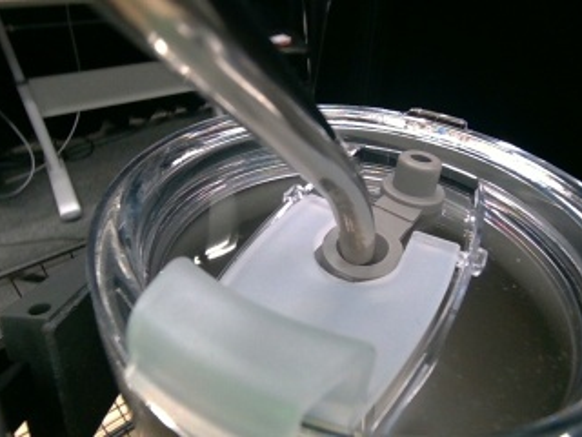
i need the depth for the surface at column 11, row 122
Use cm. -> 171.4 cm
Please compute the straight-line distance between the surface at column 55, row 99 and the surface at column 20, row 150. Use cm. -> 29.2 cm
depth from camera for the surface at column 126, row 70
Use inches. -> 72.0 in
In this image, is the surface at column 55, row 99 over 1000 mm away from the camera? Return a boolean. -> True
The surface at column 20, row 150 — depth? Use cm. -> 180.1 cm
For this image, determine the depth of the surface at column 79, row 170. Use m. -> 1.832 m
